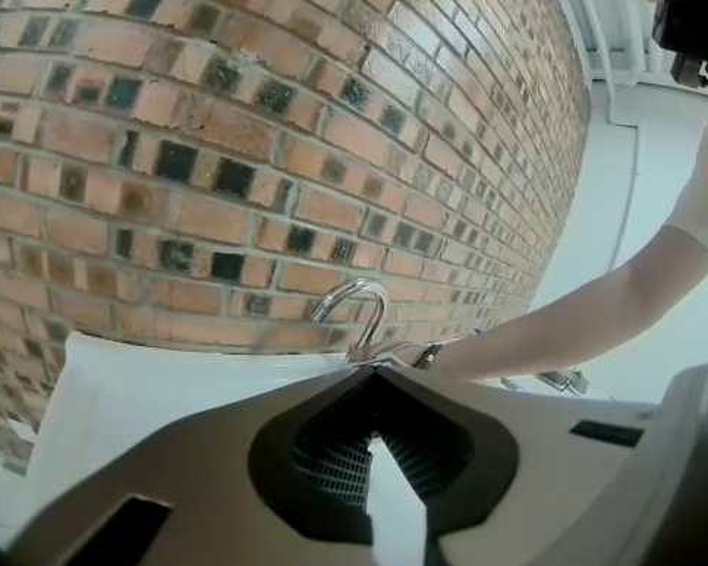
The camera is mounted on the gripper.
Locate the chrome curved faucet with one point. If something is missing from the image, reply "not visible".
378,301

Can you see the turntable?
no

